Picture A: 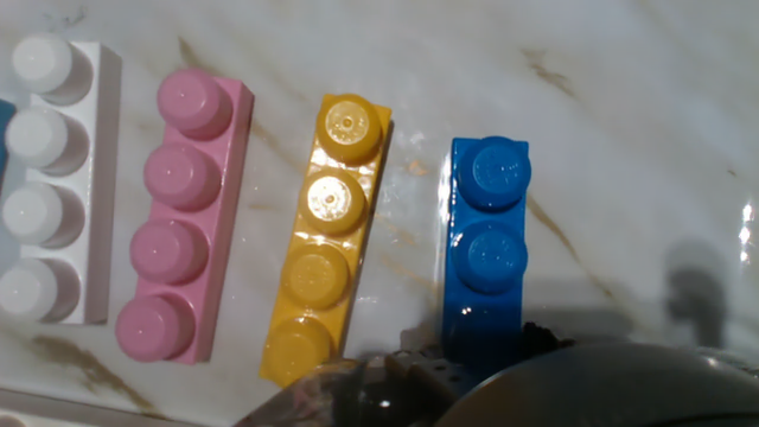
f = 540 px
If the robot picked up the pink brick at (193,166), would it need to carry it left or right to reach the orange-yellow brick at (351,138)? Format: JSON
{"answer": "right"}
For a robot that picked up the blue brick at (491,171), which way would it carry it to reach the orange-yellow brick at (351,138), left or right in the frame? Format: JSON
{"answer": "left"}
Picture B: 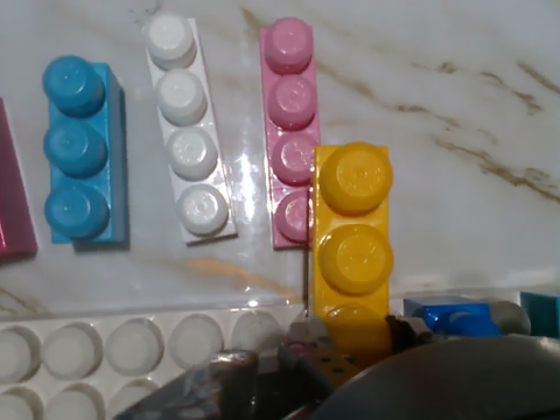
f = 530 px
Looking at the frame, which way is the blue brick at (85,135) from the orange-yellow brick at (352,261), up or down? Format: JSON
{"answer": "up"}
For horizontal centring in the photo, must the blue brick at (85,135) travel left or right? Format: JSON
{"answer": "right"}
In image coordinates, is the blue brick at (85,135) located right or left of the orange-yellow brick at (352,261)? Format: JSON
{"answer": "left"}
